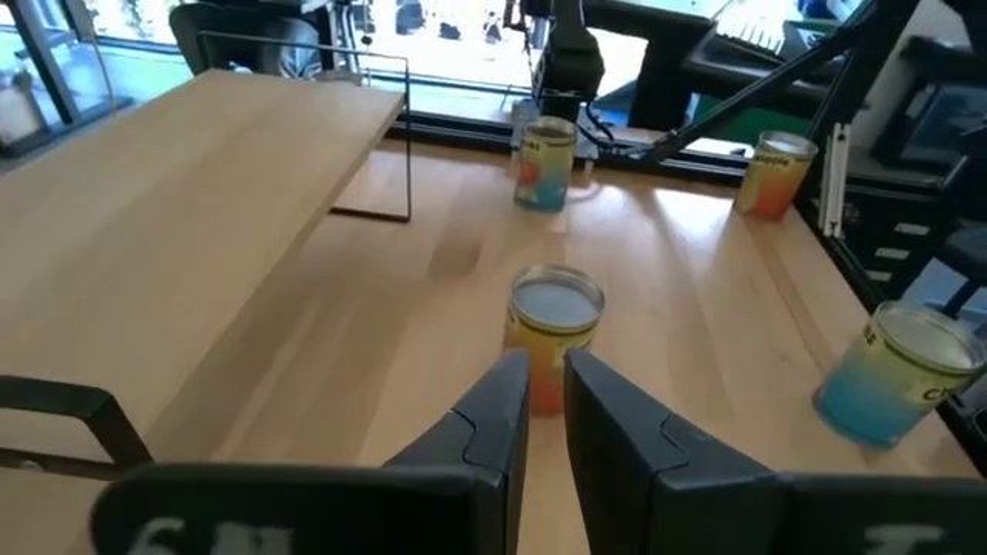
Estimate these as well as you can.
### teleop here, will the orange-labelled can at [787, 151] fit between the pads at 12 cm open? Yes or no?
yes

### How far does the camera sit from the orange-labelled can at [787, 151]? Reply in plain English.
60.0 cm from the camera.

